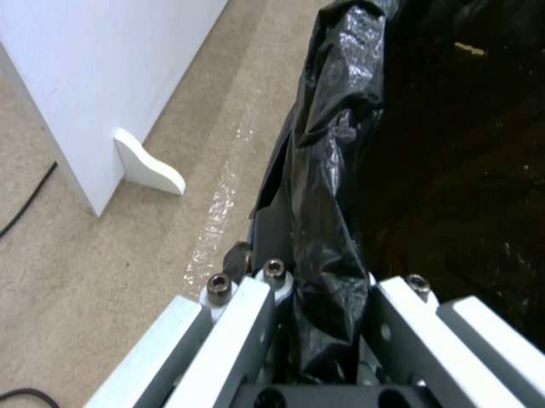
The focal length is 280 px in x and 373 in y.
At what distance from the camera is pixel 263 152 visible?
0.730 m

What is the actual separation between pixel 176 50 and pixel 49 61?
37.9 centimetres

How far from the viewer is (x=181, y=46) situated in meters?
0.771

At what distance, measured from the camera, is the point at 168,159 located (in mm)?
686

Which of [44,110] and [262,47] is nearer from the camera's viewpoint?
[44,110]

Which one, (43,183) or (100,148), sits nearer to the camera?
(100,148)

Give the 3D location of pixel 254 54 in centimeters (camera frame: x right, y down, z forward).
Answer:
(-5.9, -37.6, 92.7)

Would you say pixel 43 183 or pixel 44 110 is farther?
pixel 43 183

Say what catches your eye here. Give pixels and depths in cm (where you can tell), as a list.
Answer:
- low board [149, 165]: 60.2 cm
- black bag [329, 187]

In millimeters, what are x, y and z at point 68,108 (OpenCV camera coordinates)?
(-334, -117, 450)

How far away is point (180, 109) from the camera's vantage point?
2.531ft

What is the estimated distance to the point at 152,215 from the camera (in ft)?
2.009

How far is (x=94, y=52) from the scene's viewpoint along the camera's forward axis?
0.481 meters

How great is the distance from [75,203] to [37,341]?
22.5cm

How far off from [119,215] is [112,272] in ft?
0.339

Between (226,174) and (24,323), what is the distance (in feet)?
1.441

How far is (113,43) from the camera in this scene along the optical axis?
521 millimetres

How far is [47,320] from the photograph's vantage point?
49.3 cm
